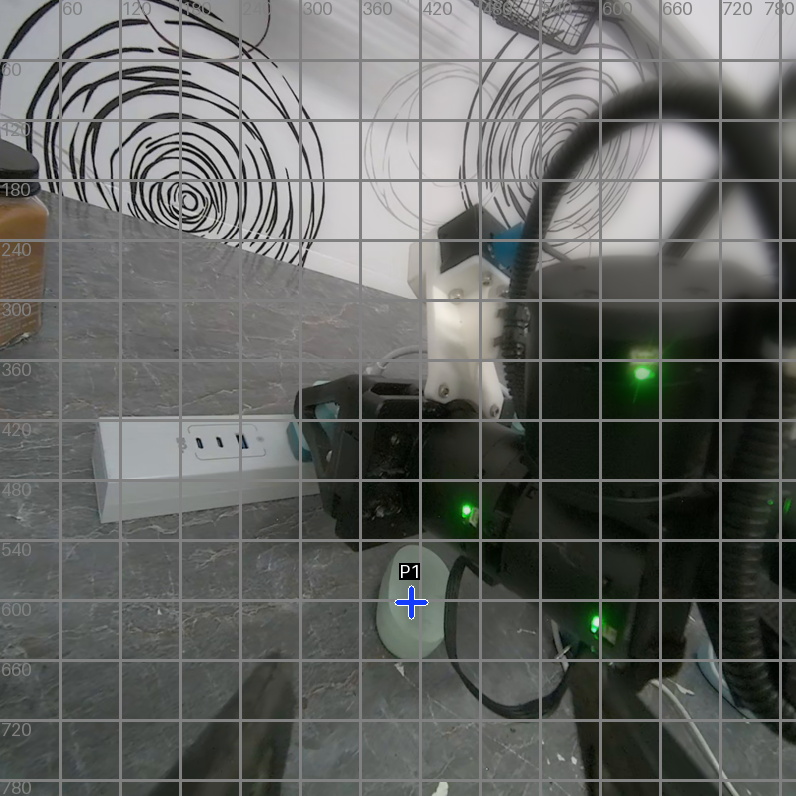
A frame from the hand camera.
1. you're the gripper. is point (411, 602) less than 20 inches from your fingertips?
Yes
